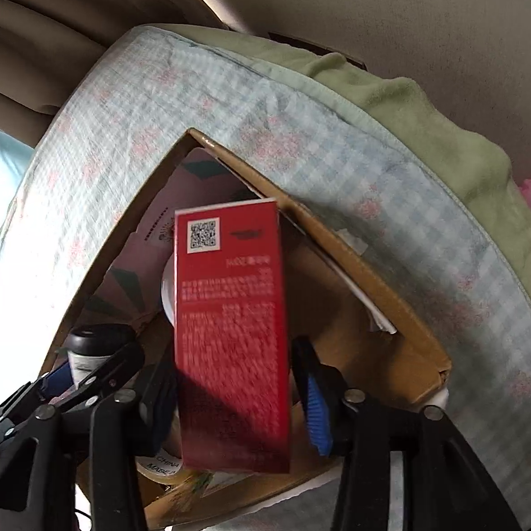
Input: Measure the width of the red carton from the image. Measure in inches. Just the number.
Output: 1.3
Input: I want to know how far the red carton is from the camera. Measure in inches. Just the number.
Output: 3.2
